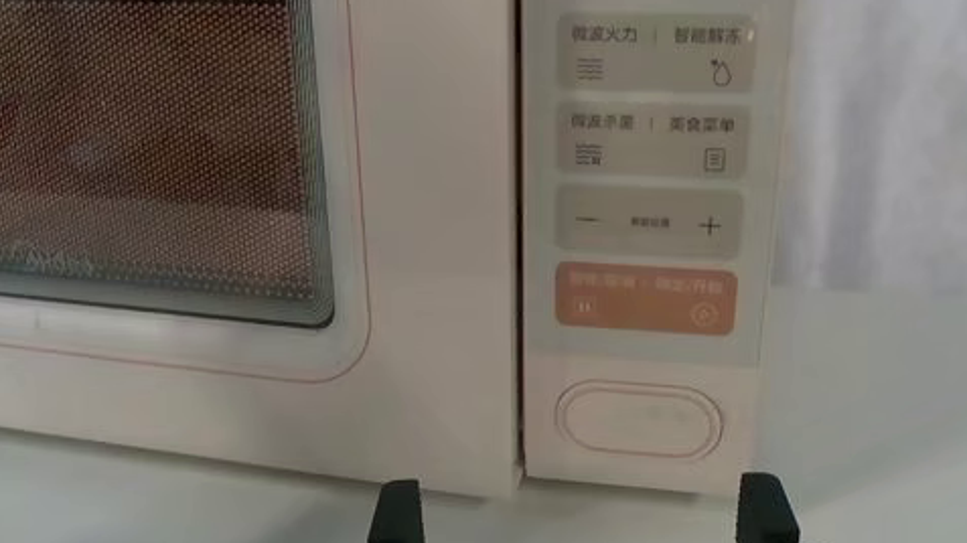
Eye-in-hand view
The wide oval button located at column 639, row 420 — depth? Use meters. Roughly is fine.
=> 0.28
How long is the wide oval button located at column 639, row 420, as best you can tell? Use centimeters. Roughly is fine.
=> 6
